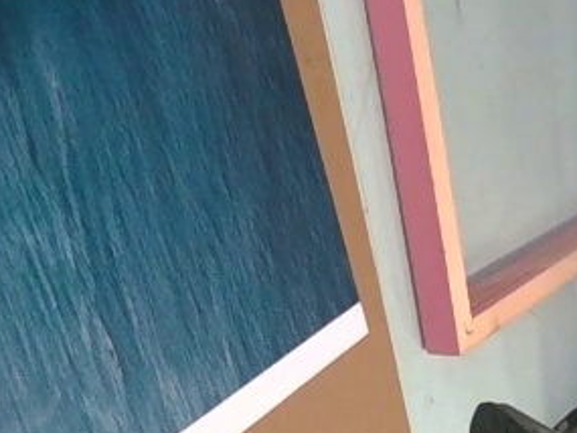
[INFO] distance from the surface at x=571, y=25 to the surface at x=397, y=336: 27 centimetres
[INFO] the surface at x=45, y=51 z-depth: 28 centimetres
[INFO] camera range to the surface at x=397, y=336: 43 centimetres
